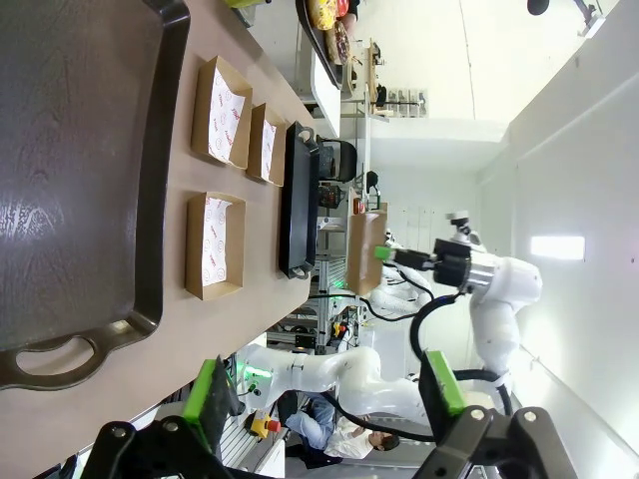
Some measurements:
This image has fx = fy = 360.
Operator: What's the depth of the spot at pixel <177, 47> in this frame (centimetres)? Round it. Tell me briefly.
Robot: In camera coordinates, the spot at pixel <177, 47> has a depth of 35 cm.
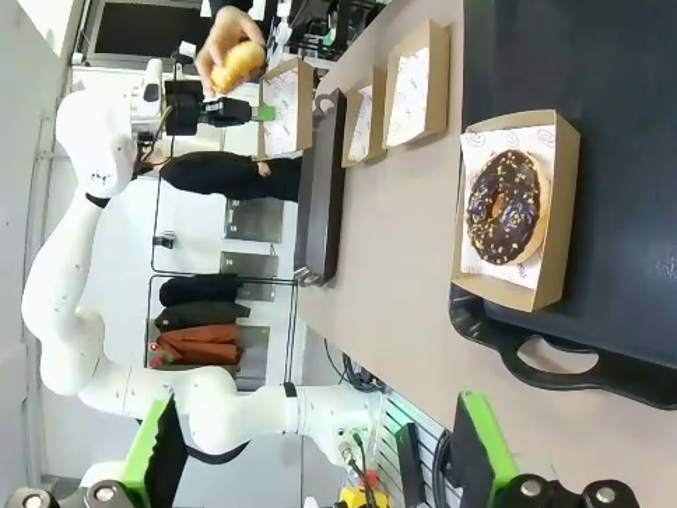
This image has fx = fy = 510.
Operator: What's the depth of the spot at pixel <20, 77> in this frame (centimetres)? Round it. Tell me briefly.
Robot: In camera coordinates, the spot at pixel <20, 77> has a depth of 307 cm.
